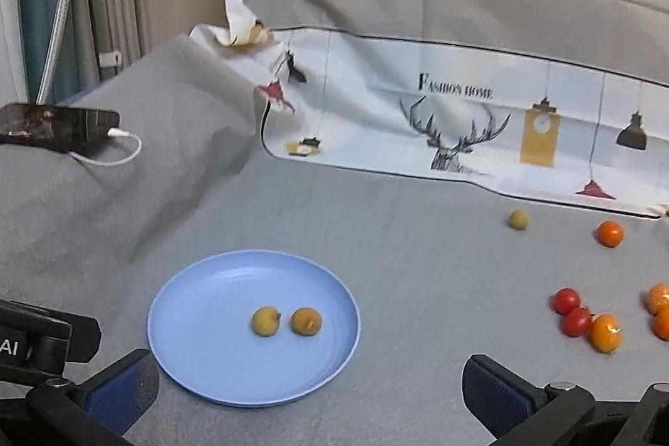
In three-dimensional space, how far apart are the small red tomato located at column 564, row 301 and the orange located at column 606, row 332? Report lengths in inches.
approximately 2.5 inches
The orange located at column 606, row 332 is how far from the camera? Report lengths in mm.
approximately 418 millimeters
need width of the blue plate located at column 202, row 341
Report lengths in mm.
approximately 199 millimeters
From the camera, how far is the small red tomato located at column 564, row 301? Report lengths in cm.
approximately 46.7 centimeters
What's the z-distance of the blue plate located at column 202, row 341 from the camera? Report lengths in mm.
approximately 430 millimeters
